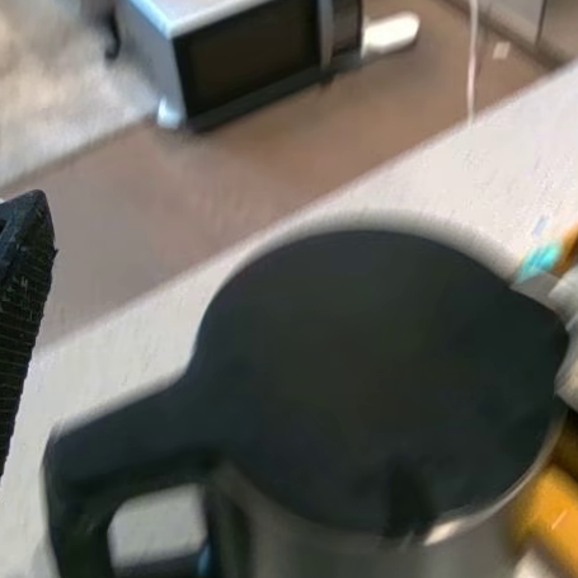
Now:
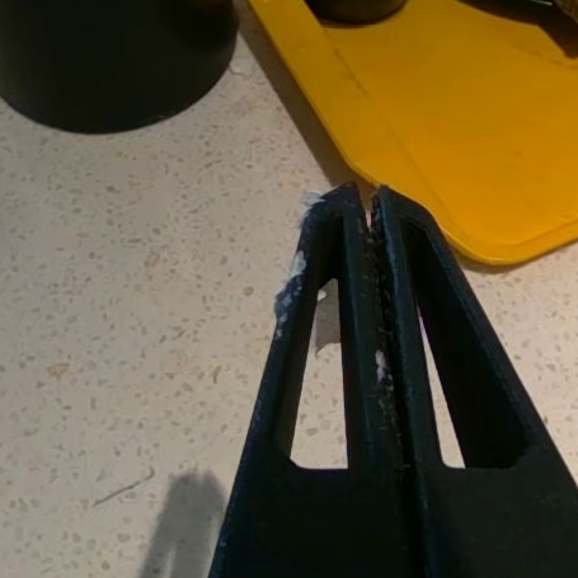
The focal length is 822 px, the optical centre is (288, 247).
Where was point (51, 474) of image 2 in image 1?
out of view
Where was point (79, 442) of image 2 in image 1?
out of view
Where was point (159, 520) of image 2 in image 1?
out of view
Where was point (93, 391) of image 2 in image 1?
out of view
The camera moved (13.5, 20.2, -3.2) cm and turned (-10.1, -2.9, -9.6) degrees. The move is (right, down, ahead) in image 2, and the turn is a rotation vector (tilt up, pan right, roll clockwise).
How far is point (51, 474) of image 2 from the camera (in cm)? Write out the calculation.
In image 1: out of view, so can't triangulate
Depth by eye ≈ 32.2 cm
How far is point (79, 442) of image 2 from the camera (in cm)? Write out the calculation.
In image 1: out of view, so can't triangulate
Depth by eye ≈ 32.9 cm
